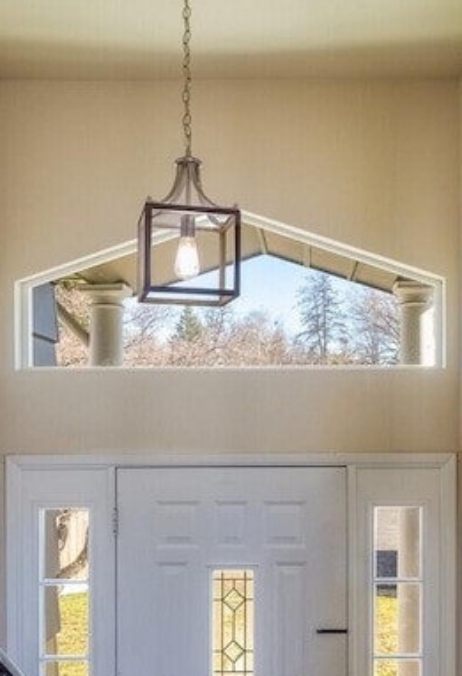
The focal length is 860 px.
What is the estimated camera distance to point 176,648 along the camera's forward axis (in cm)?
354

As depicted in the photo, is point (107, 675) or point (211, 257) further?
point (107, 675)

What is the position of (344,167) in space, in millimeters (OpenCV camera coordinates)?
(488, -703, 3778)

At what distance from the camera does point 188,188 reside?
8.28 ft

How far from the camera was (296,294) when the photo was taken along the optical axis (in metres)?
3.82

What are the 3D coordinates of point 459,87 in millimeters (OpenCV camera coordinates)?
(962, -1024, 3743)

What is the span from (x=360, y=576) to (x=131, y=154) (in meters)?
2.03

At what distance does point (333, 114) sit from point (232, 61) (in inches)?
18.8

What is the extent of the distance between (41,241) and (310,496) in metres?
1.57

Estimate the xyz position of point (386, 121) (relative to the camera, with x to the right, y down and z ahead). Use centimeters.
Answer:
(67, -90, 379)

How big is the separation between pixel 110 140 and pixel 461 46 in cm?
147

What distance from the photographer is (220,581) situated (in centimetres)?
360

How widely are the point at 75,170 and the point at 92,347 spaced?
0.74 m

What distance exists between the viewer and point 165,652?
11.6 ft

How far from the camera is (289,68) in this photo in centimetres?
370

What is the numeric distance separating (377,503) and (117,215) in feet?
5.40

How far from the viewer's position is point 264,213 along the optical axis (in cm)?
377

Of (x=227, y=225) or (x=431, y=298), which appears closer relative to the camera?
(x=227, y=225)

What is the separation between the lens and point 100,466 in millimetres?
3675

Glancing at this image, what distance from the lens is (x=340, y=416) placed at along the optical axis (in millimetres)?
3650

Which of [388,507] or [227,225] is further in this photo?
[388,507]
